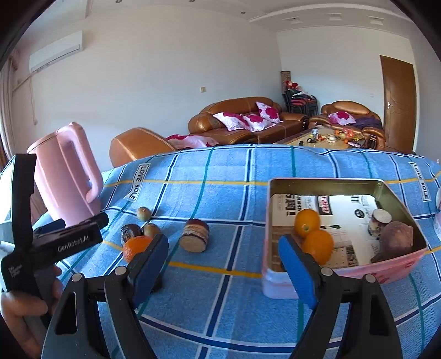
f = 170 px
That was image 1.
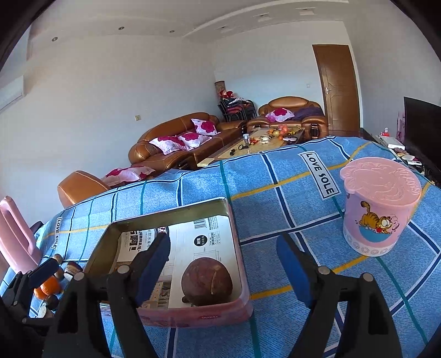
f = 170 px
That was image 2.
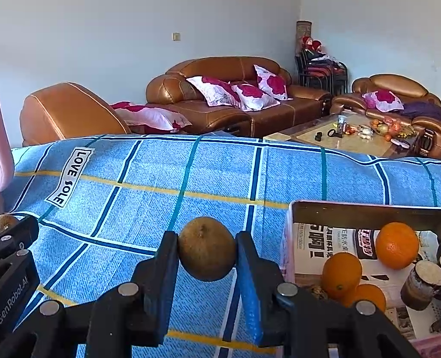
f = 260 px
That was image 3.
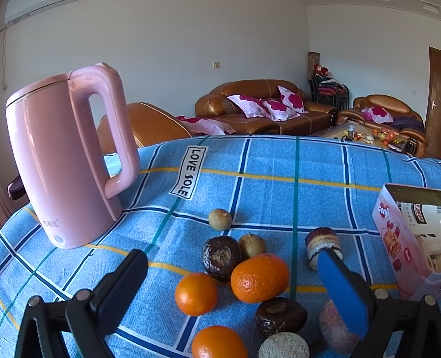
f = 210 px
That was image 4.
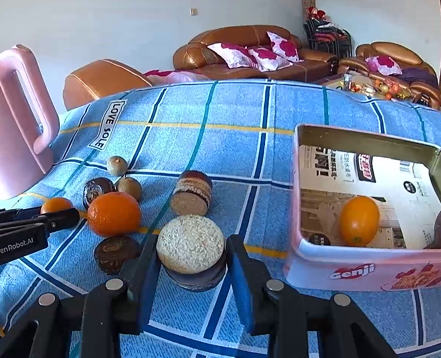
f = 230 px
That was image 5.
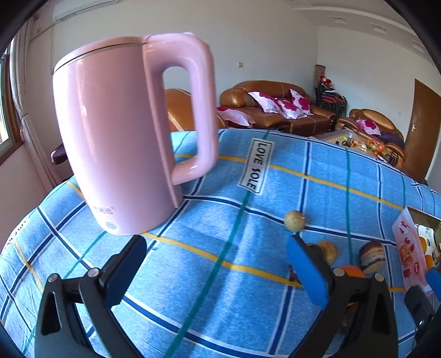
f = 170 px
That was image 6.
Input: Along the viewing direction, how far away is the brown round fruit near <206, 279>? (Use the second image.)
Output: 12.2 centimeters
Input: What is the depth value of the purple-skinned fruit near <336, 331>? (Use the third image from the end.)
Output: 8.6 centimeters
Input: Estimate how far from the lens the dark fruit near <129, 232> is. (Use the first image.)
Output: 20.9 centimeters
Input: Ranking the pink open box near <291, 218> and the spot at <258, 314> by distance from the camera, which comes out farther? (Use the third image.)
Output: the pink open box near <291, 218>
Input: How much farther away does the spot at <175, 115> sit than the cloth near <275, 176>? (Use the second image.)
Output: 269.2 centimeters
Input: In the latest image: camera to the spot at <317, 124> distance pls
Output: 214.6 centimeters
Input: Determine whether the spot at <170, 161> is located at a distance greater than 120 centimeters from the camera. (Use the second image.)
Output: yes
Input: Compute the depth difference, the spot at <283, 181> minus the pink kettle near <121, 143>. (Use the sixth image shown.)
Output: 9.6 centimeters
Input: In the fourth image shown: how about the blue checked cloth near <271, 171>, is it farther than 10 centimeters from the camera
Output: yes
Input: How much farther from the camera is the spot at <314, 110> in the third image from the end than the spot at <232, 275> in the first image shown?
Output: 269.4 centimeters
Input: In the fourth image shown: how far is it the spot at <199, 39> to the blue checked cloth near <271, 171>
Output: 254.8 centimeters
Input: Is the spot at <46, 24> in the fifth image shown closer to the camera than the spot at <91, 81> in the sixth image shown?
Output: no
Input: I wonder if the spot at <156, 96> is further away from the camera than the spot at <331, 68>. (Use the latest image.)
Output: no
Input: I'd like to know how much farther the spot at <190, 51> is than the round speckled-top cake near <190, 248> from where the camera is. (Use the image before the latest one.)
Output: 199.4 centimeters
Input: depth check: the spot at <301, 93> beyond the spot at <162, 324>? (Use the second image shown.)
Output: yes
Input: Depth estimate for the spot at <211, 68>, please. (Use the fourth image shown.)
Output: 237.1 centimeters
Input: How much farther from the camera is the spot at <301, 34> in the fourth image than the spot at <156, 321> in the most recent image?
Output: 308.2 centimeters
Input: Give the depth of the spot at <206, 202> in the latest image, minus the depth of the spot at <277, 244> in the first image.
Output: 3.4 centimeters
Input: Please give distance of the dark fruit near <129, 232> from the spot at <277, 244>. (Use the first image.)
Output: 19.8 centimeters
